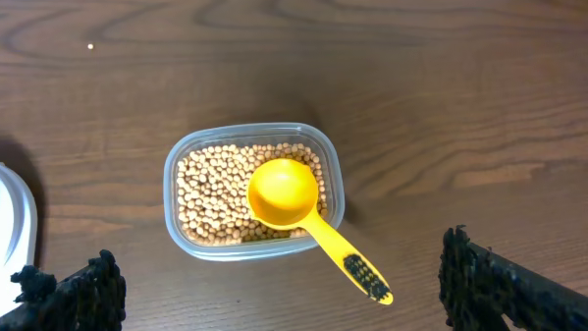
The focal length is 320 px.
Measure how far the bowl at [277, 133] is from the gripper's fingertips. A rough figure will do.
9 inches
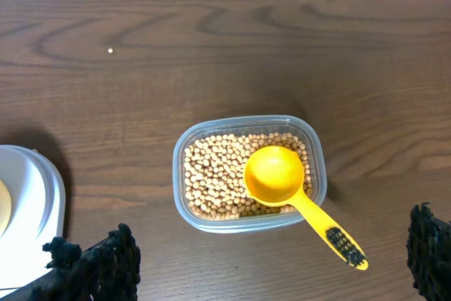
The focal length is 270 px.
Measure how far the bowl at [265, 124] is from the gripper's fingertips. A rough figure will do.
9 inches
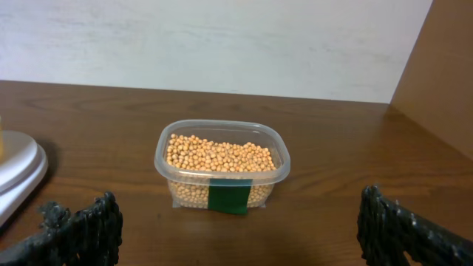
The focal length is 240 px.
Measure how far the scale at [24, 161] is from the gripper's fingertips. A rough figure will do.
13 inches
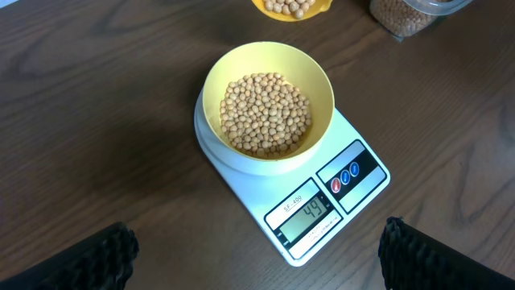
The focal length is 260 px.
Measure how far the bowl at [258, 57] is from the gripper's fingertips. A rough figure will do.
8 inches
